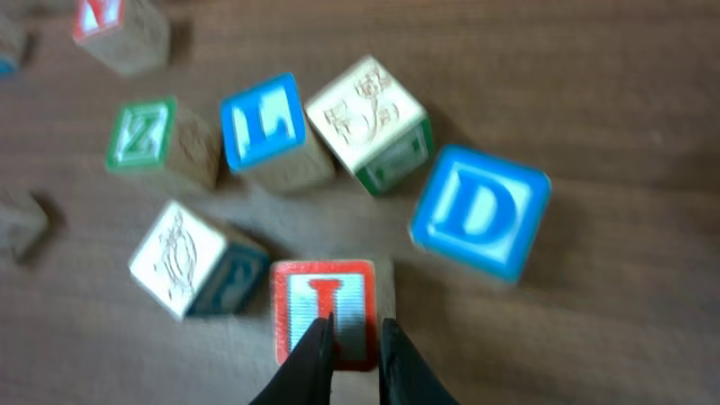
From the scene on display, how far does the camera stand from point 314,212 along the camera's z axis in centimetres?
14.8

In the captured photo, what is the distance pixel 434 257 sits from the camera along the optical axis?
130 millimetres

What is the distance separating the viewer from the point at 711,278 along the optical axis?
4.19 inches

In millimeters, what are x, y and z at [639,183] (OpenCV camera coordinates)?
(93, -6, 119)

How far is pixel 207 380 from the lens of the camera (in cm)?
13.8

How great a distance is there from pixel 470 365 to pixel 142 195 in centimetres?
16.2

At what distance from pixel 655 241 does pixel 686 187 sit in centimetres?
2.1

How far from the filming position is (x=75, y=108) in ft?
0.690

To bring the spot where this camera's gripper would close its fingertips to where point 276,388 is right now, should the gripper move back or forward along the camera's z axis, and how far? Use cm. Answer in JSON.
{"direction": "back", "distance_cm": 3.5}

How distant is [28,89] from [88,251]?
13.5 centimetres

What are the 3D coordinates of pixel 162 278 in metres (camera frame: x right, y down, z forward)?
(-0.066, 0.026, 0.123)

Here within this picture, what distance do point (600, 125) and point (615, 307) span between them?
0.062 metres

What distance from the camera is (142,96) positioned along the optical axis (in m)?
0.198

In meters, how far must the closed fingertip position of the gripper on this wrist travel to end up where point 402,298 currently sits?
0.037

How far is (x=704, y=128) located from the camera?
11.9 cm

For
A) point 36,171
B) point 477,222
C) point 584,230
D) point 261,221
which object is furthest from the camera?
point 36,171

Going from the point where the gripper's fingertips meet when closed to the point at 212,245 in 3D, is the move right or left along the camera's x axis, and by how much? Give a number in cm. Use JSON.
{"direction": "left", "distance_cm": 4.8}

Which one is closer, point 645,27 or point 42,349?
point 645,27

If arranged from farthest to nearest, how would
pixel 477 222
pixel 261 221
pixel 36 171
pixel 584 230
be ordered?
pixel 36 171, pixel 261 221, pixel 584 230, pixel 477 222

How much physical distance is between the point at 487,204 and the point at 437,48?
3.41 inches

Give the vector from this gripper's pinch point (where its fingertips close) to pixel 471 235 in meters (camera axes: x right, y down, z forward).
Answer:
(0.031, -0.026, 0.004)

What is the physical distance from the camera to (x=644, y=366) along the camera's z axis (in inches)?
4.10

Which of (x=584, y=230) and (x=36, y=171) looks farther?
(x=36, y=171)

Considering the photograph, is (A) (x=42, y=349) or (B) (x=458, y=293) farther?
(A) (x=42, y=349)

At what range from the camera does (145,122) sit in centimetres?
14.8

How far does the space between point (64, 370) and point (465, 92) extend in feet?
0.677

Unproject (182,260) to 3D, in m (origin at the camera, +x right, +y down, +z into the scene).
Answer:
(-0.059, 0.020, 0.123)
